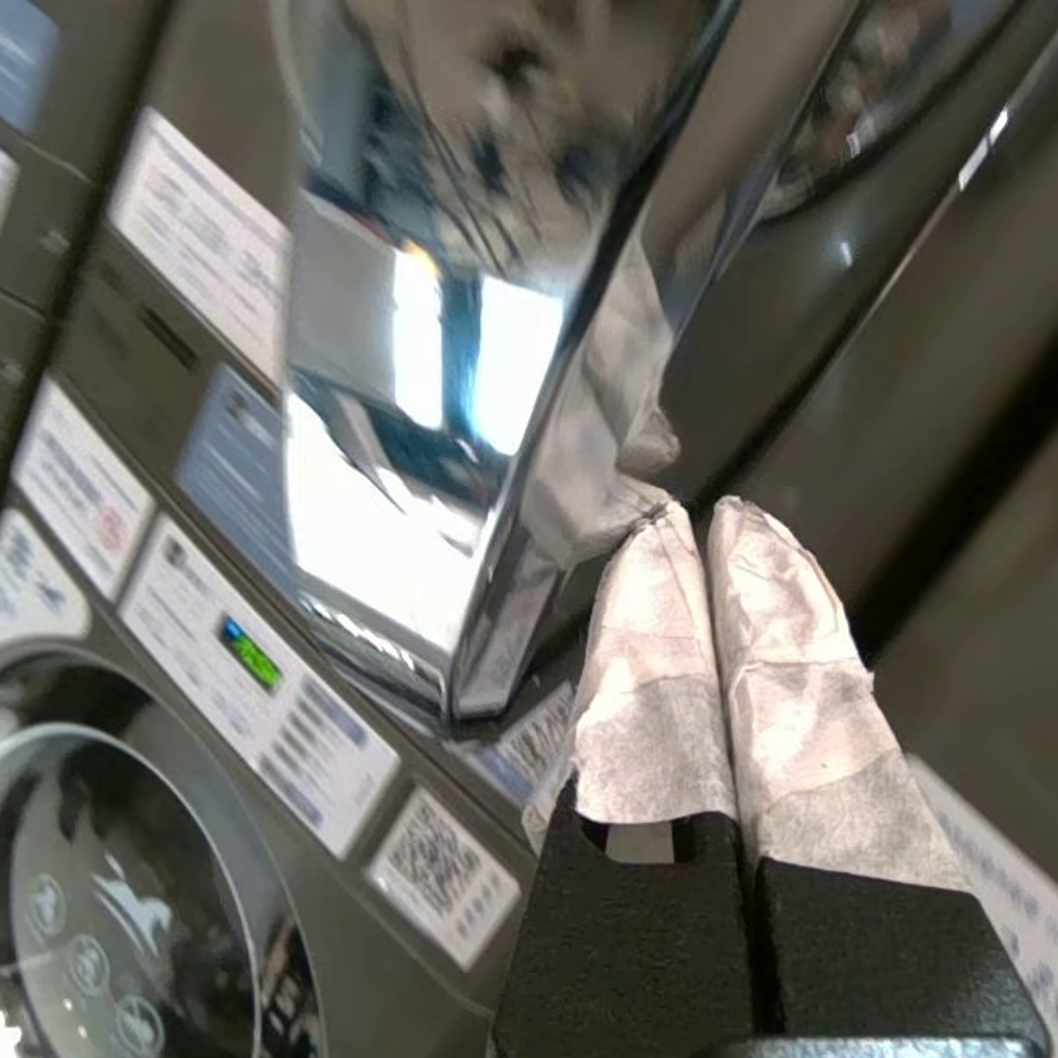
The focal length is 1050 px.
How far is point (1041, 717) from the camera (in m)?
0.48
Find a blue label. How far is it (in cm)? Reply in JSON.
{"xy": [12, 50], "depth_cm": 85.1}
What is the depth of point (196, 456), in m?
0.77
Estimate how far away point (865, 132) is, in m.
0.52
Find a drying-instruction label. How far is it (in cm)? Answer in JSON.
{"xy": [325, 762], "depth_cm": 74.0}
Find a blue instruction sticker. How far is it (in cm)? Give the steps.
Pixel: (232, 461)
Endpoints: (225, 365), (237, 547)
Size in pixels = √((237 - 225)² + (547 - 365)²) = 182 px
Physical size ≈ 13.1 cm
Depth = focal length × physical size / size in pixels = 1050 × 13.1 / 182 = 75.6 cm
